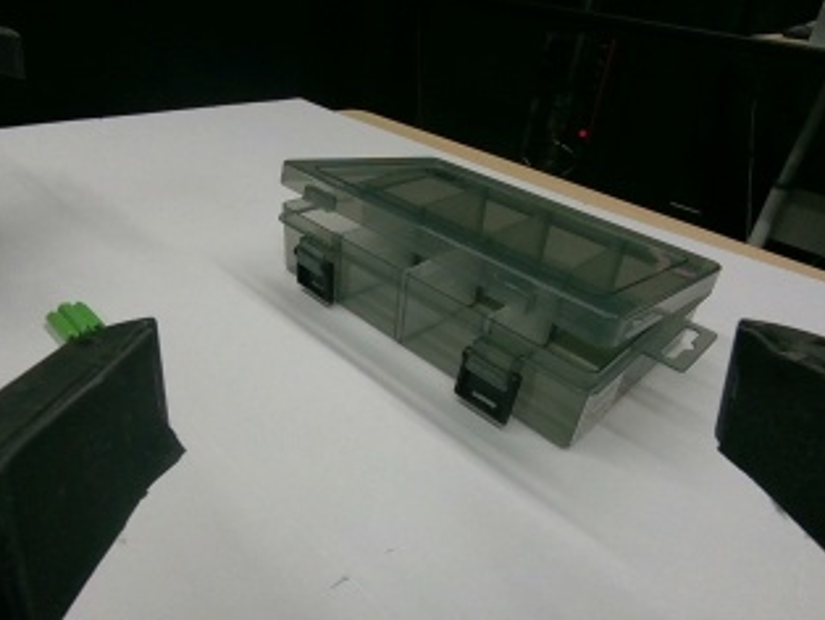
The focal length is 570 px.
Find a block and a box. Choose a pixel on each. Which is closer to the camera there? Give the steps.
Block: at (74, 319), depth ~ 27.0 cm
Box: at (495, 287), depth ~ 22.5 cm
Comparison: 22.5 < 27.0
Closer: box
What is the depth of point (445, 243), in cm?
24.3
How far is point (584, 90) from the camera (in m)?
1.86
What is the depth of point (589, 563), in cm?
19.0
